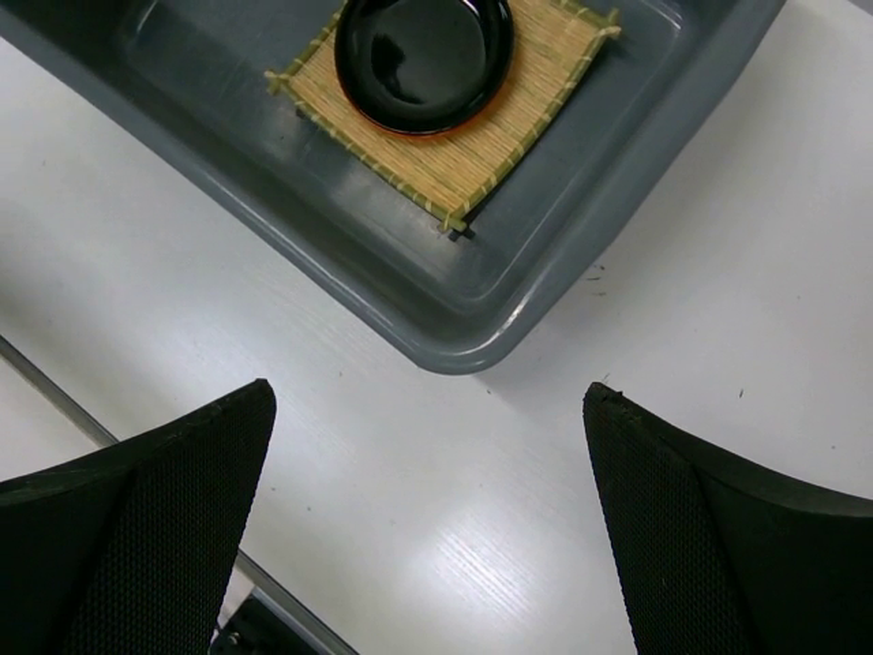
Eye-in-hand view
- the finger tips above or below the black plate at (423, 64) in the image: Below.
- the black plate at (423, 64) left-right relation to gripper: Left.
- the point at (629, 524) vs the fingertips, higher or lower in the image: Lower.
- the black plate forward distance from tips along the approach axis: 38.3 cm.
